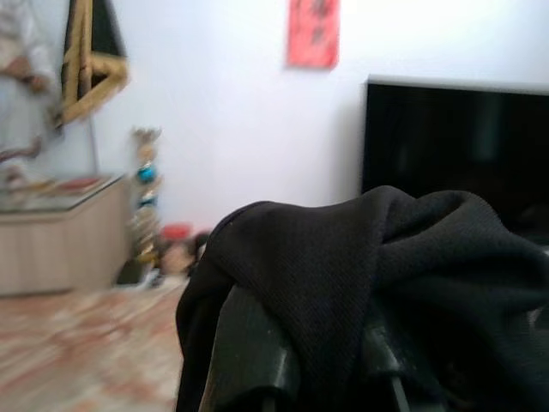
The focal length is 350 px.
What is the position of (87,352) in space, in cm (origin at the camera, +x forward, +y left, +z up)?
(49.5, 27.4, -21.0)

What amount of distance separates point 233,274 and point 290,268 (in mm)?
15

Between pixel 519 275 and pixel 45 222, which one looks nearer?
pixel 519 275

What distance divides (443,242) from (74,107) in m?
1.300

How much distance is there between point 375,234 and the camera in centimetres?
7.0

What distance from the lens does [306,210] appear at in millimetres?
81

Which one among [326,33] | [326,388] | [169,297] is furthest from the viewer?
[326,33]

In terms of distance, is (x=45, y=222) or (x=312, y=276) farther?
(x=45, y=222)

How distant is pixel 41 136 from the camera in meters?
1.009

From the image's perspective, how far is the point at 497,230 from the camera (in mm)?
75

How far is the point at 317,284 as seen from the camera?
0.206ft

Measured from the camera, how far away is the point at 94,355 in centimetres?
48.8

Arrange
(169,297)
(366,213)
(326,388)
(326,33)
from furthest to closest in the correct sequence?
(326,33), (169,297), (366,213), (326,388)

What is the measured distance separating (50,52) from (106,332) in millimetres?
977

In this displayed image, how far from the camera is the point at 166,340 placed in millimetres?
523

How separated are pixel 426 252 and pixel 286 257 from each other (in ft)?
0.092

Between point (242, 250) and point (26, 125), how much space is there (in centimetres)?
112.9

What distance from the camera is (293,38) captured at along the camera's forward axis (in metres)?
1.223

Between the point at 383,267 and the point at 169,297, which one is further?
the point at 169,297

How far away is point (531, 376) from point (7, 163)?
3.655 ft

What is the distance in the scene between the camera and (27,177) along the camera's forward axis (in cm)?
91.5

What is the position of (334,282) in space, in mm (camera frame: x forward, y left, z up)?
(63, -10, -14)

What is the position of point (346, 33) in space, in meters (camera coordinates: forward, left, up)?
(1.253, -0.247, 0.626)
